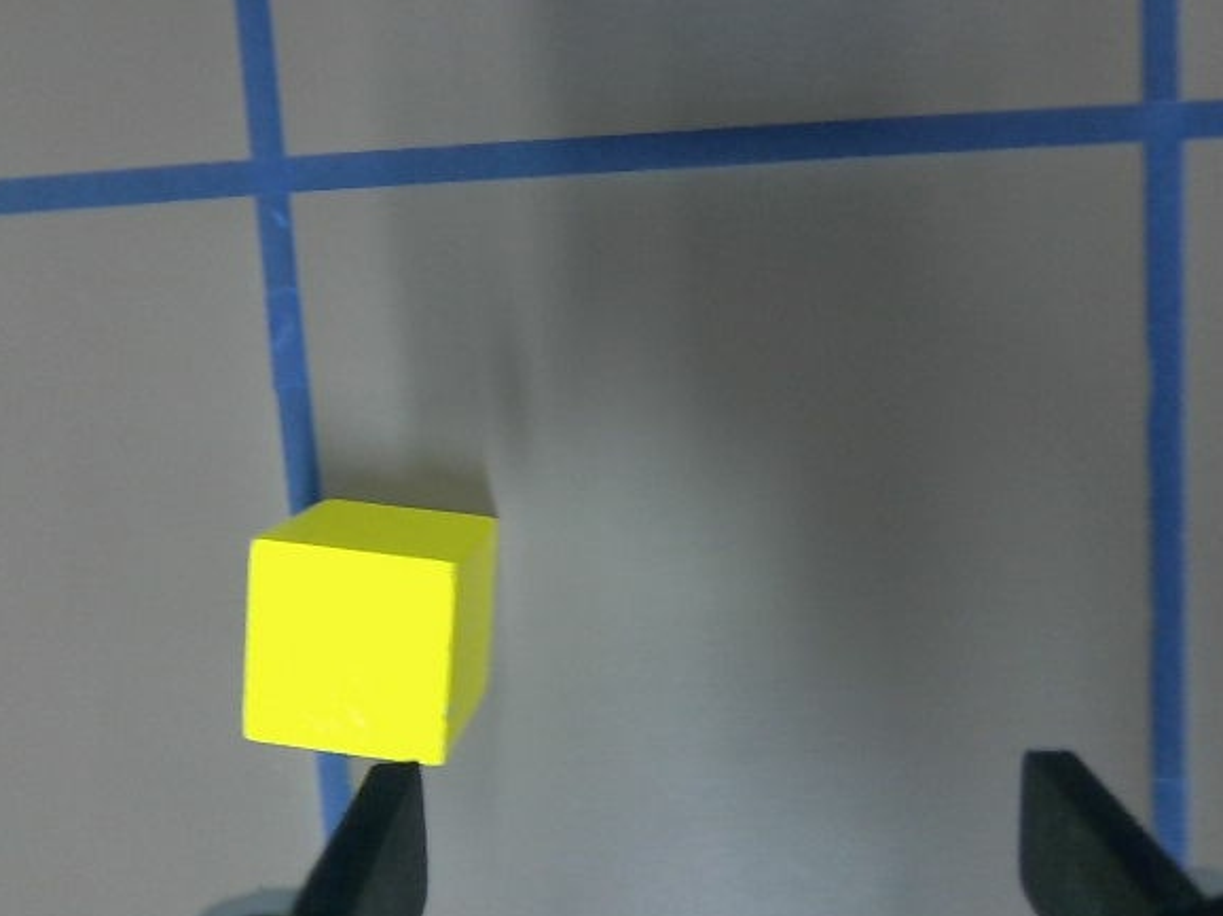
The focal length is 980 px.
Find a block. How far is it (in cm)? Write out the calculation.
Pixel: (369, 593)
Opposite edges: (354, 754), (380, 504)
Size in the image = √((380 - 354)² + (754 - 504)²) = 251 px
True size ≈ 5.8 cm
Depth = focal length × true size / size in the image = 980 × 5.8 / 251 = 22.6 cm
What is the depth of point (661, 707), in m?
0.235
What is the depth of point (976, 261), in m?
0.215
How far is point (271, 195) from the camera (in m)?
0.227
